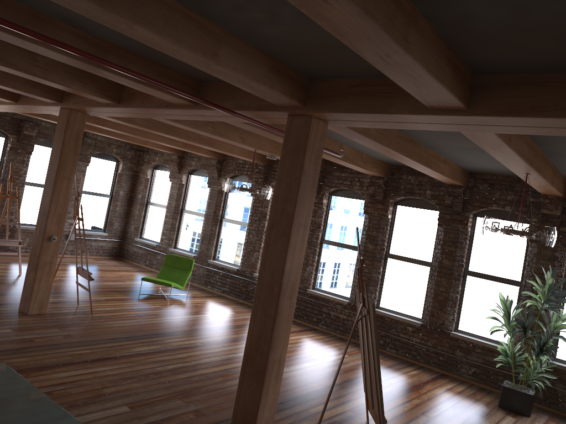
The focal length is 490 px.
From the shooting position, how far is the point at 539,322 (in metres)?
7.18

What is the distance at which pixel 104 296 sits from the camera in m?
9.08

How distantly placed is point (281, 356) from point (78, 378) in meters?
2.30

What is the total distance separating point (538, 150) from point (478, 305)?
11.5 ft

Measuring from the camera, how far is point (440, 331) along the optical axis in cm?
825

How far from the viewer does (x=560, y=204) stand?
7.27m

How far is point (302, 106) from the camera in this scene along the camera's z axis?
445cm

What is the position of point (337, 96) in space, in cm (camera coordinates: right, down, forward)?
(48, -81, 426)

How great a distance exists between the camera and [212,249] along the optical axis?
11.8 metres

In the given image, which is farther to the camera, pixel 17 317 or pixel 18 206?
pixel 18 206

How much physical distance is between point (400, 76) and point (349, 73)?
1.07 meters

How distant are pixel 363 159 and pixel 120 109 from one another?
13.4ft

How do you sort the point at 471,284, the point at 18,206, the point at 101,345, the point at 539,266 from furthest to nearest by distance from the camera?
the point at 18,206, the point at 471,284, the point at 539,266, the point at 101,345

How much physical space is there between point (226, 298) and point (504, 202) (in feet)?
20.2

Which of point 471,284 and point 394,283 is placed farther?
point 394,283

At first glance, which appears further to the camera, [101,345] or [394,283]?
[394,283]

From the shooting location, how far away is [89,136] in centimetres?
1268

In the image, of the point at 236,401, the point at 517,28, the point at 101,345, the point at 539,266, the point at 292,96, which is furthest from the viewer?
the point at 539,266

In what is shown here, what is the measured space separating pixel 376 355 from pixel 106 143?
11.0 m

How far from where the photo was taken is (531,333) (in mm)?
6820

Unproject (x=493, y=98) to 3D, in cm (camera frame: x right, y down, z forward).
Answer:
(149, -64, 347)

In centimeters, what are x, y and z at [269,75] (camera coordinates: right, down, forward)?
(-11, -93, 402)

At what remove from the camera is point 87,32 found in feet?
14.1
